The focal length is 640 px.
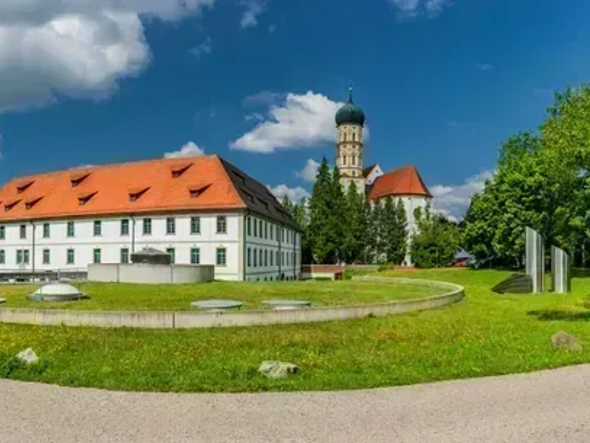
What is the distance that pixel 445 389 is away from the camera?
10.2 metres

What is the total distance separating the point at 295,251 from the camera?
67863 mm

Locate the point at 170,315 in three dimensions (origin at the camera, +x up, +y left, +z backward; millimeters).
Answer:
(-2559, 3388, -16957)

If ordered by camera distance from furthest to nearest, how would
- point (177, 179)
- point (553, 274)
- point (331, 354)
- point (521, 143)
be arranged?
point (521, 143) → point (177, 179) → point (553, 274) → point (331, 354)

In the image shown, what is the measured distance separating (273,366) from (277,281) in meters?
34.7

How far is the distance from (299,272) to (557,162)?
28.6 metres

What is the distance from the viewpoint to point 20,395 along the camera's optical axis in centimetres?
923

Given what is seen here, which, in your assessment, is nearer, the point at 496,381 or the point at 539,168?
the point at 496,381

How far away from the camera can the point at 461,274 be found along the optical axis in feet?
192

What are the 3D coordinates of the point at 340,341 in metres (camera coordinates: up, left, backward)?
(-2.80, -1.03, -15.22)

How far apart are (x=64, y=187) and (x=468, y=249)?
3975 cm

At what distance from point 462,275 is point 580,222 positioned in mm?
11765

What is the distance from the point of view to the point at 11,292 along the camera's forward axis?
28065 millimetres

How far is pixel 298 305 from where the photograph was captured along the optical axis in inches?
826

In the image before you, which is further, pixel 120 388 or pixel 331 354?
pixel 331 354

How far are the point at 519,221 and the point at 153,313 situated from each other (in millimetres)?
45650

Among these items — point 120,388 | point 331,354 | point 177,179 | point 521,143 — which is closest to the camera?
point 120,388

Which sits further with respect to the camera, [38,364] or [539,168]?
[539,168]

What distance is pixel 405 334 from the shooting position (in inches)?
638

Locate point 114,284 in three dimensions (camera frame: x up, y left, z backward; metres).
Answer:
(-3.33, 9.54, -32.73)

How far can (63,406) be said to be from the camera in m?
8.68

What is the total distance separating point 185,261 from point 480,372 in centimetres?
3945

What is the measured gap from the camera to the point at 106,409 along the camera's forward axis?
861cm
